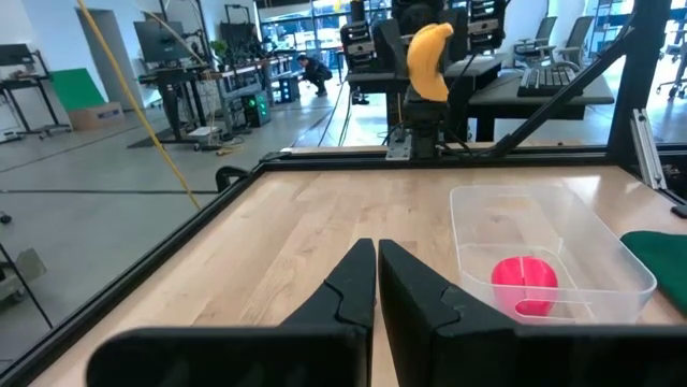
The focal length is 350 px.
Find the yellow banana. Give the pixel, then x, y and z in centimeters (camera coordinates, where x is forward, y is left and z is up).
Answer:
(430, 61), at (33.2, -8.1, 12.9)

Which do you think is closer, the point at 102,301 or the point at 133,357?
the point at 133,357

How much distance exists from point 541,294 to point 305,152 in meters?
0.67

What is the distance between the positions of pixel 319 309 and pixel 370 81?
1.19 meters

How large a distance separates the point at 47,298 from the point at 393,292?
2.43m

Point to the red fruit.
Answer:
[525, 282]

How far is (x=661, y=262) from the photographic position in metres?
0.37

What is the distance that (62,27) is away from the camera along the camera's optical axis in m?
5.33

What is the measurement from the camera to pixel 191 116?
15.430ft

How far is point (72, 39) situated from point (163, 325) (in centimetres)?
705.4

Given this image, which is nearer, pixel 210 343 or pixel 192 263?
pixel 210 343

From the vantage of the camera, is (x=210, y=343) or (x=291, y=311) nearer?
(x=210, y=343)

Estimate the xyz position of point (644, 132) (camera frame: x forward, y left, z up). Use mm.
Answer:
(595, -516, 111)

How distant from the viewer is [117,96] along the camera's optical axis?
6.14 m

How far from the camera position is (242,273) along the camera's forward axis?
449 mm

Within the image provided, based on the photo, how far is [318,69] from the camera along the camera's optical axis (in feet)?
16.95

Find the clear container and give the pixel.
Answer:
(601, 249)

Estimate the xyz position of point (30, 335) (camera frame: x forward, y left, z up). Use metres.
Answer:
(1.579, 1.448, -0.637)

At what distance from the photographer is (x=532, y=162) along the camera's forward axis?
27.15 inches

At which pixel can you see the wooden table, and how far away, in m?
[290, 232], 0.536 m

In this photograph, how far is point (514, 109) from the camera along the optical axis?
0.98m
